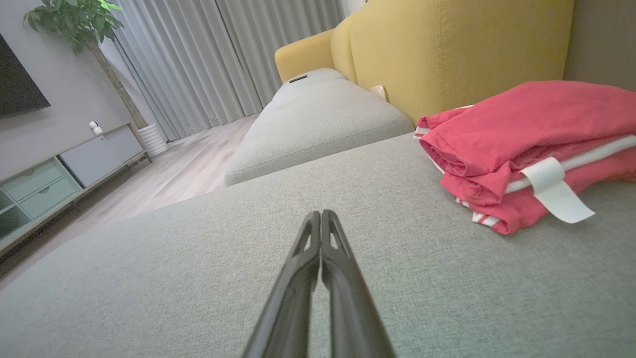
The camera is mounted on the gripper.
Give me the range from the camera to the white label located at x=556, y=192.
18.6 centimeters
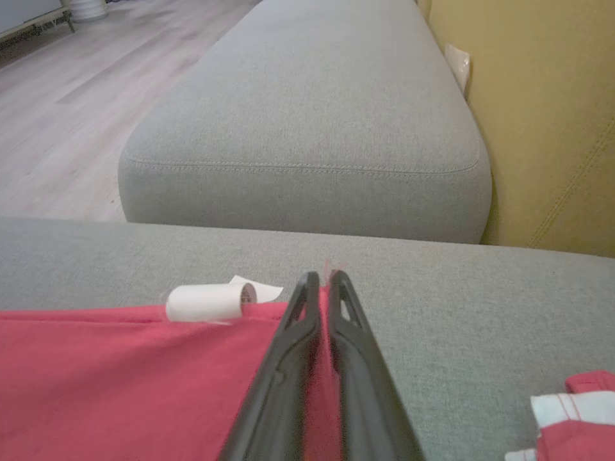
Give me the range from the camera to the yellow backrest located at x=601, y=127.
29.2 centimeters
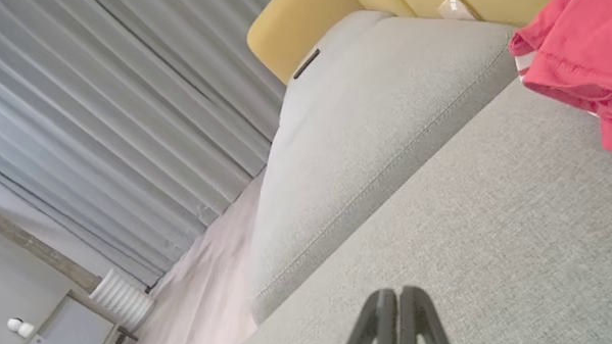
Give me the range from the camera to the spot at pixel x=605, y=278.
18.0 centimeters
